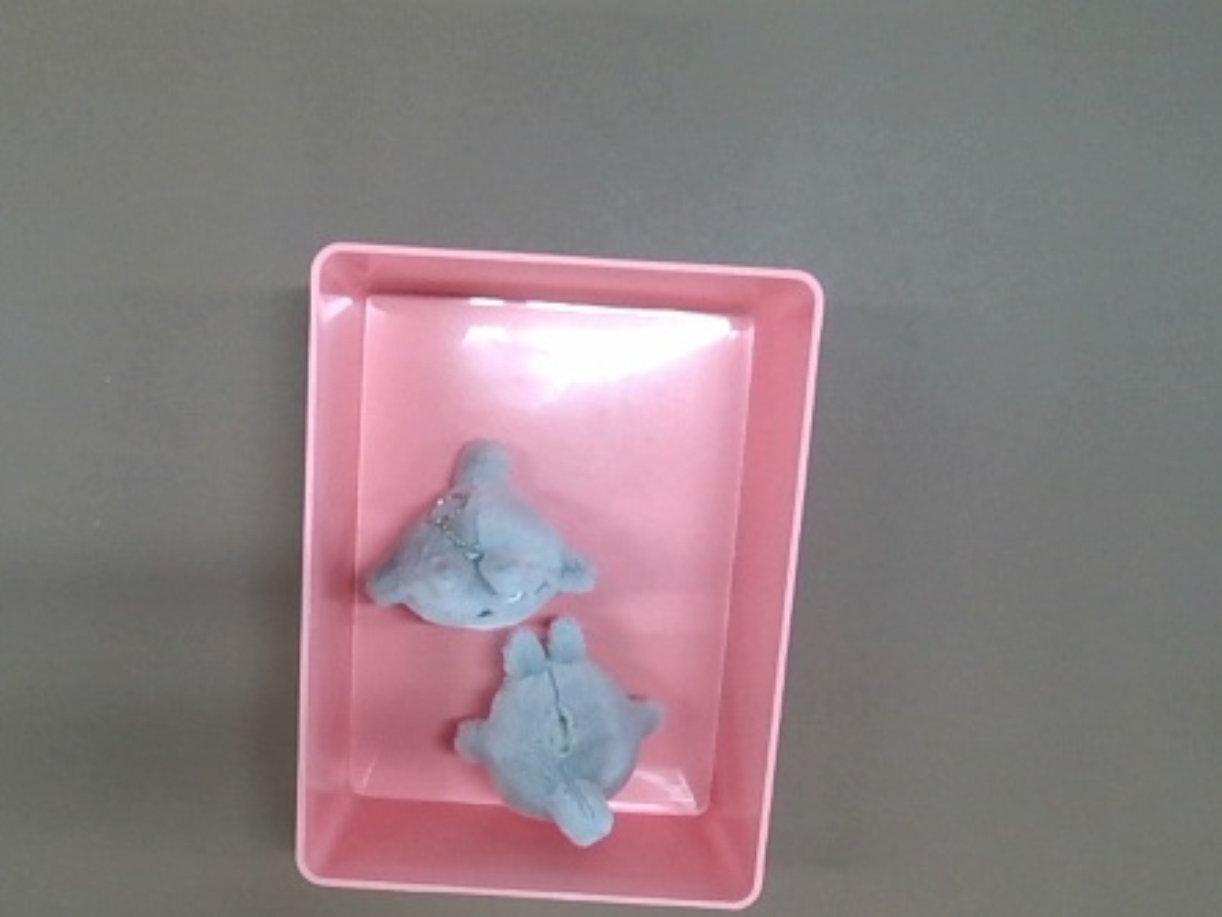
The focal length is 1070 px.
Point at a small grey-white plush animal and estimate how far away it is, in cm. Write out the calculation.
Pixel: (560, 739)
Edges: (517, 811), (596, 666)
Size in pixels = √((596 - 517)² + (811 - 666)²) = 165 px
Physical size ≈ 9.0 cm
Depth = focal length × physical size / size in pixels = 1070 × 9.0 / 165 = 58.4 cm
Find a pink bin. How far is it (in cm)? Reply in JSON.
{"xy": [648, 389], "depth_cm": 60.1}
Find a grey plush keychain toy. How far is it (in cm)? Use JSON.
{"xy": [483, 560], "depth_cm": 55.2}
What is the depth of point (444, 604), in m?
0.561
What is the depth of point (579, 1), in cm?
56.6
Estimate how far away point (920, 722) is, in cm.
63.3
